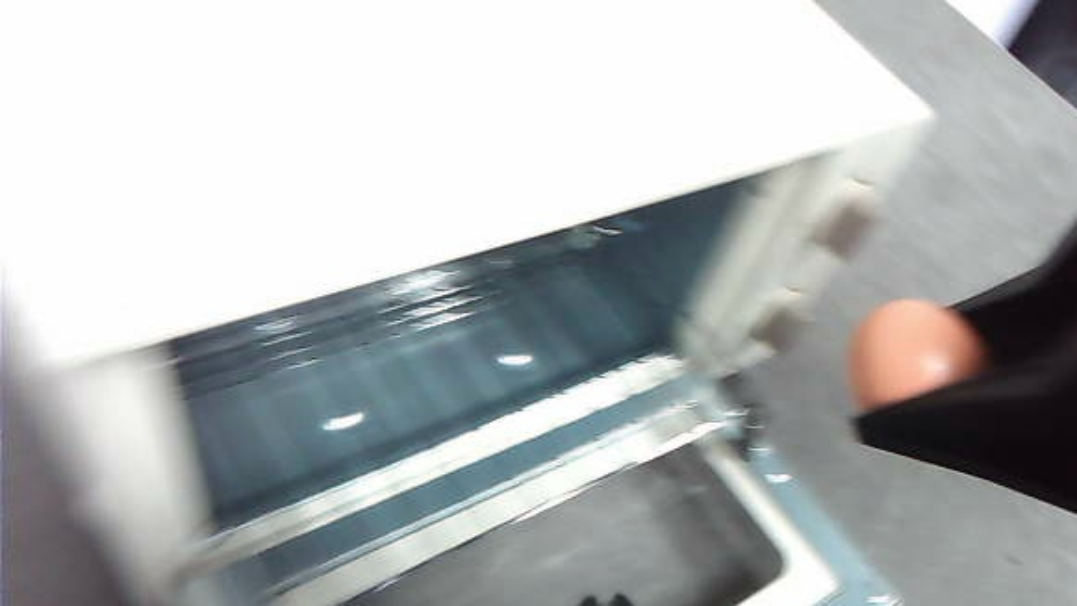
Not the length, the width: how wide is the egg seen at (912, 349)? Around 1.6 inches, I'd say.
